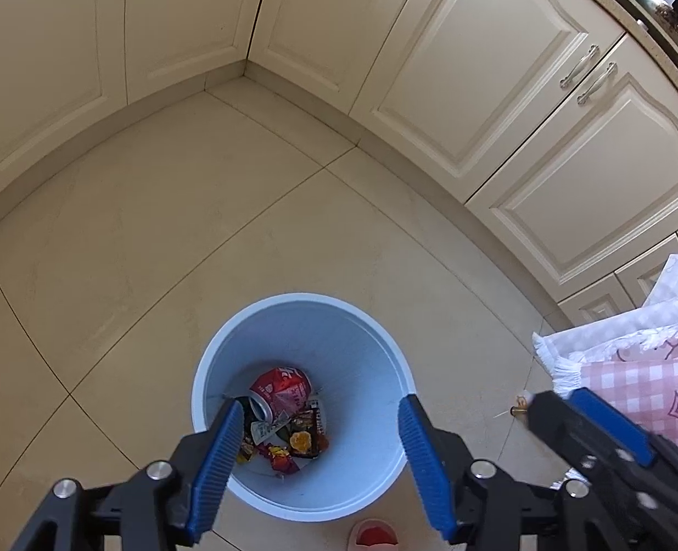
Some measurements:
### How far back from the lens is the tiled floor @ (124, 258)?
57.2 cm.

